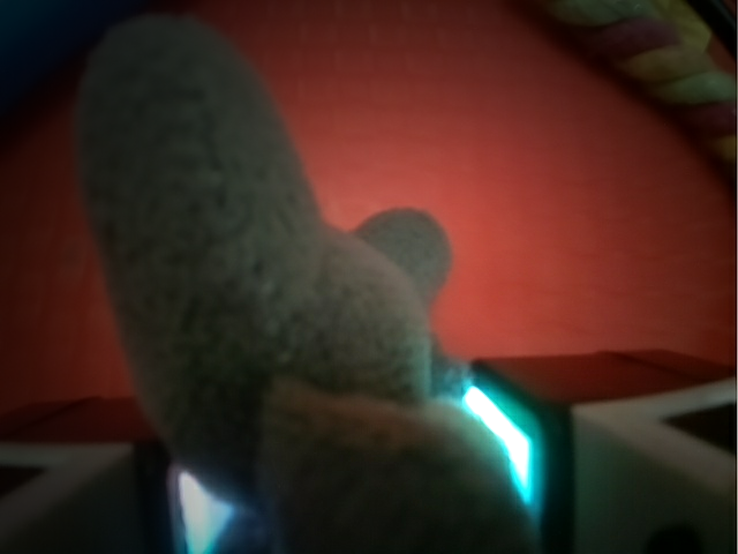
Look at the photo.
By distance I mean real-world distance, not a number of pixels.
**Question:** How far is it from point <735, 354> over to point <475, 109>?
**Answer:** 3.5 in

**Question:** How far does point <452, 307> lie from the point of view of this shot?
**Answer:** 3.2 in

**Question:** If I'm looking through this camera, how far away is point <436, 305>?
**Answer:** 3.2 in

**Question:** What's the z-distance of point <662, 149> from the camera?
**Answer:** 3.7 in

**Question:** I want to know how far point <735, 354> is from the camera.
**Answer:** 3.3 in

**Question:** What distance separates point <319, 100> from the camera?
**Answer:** 3.5 in

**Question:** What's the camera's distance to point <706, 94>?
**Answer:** 3.6 in

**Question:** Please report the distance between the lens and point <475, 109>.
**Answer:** 3.6 in

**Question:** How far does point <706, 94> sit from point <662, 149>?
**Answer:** 0.9 in

